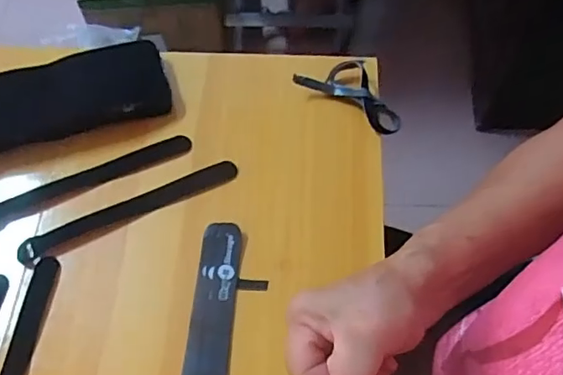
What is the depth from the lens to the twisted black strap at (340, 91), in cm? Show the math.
Edges: (294, 74), (394, 134)
True size across the view ≈ 11.1 cm
Apparent size = sqrt((394 - 294)^2 + (134 - 74)^2) = 117 px
Focal length ≈ 520 px
Depth = focal length * true size / apparent size = 520 * 11.1 / 117 = 49.3 cm
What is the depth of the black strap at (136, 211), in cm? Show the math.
Edges: (17, 258), (236, 164)
True size across the view ≈ 20.8 cm
Apparent size = sqrt((236 - 17)^2 + (258 - 164)^2) = 238 px
Depth = focal length * true size / apparent size = 520 * 20.8 / 238 = 45.4 cm
